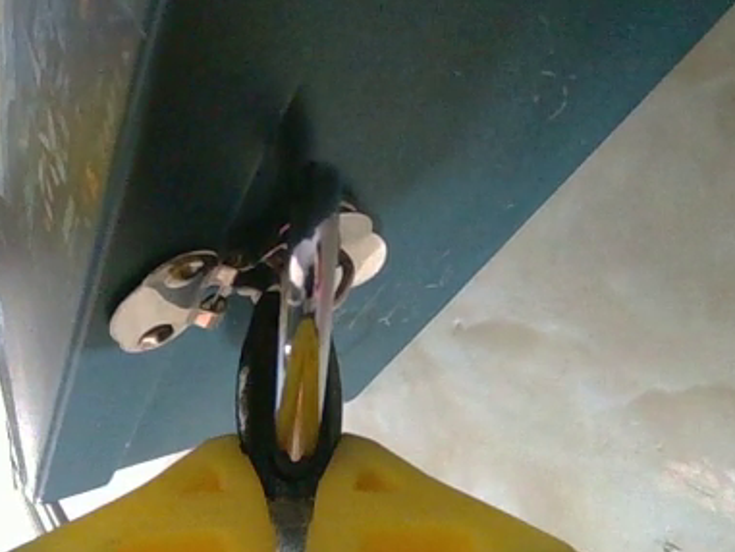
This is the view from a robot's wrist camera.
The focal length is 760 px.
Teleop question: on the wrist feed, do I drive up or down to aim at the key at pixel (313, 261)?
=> Up.
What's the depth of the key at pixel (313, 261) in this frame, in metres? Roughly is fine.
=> 0.08 metres.
